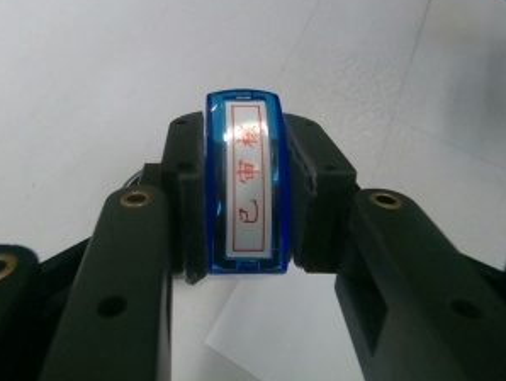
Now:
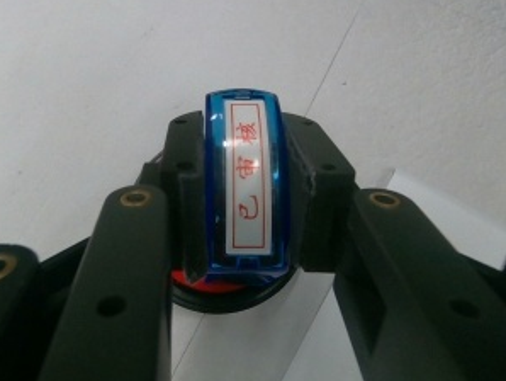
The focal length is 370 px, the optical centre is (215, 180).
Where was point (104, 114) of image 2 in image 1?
[96, 147]
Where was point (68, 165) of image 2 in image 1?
[69, 181]
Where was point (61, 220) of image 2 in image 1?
[64, 217]
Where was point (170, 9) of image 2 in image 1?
[145, 79]
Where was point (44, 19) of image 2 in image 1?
[53, 80]
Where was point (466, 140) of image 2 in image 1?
hidden
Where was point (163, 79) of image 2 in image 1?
[139, 125]
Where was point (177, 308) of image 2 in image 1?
hidden
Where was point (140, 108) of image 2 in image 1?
[122, 144]
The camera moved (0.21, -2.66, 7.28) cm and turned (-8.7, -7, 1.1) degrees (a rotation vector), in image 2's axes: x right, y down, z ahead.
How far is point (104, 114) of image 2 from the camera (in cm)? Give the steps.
Same point in image 1: (96, 147)
Lens distortion: small
Without the rotation = (96, 147) rotated by (8.7, 7, -1.1) degrees = (141, 93)
Parallax in x = 141 - 104 = 37 px
Pixels from centre = 141 - 215 = -74 px
Depth = (focal length × move right - pixels from centre × move ahead) / parallax = (370 × 0.21 - (-74) × 7.28) / 37 = (77.7 - (-538.72)) / 37 = 616.42 / 37 = 16.7 cm
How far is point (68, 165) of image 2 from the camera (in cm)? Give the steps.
Same point in image 1: (69, 181)
Lens distortion: small
Without the rotation = (69, 181) rotated by (8.7, 7, -1.1) degrees = (117, 128)
Parallax in x = 117 - 68 = 49 px
Pixels from centre = 117 - 215 = -98 px
Depth = (focal length × move right - pixels from centre × move ahead) / parallax = (370 × 0.21 - (-98) × 7.28) / 49 = (77.7 - (-713.44)) / 49 = 791.14 / 49 = 16.1 cm
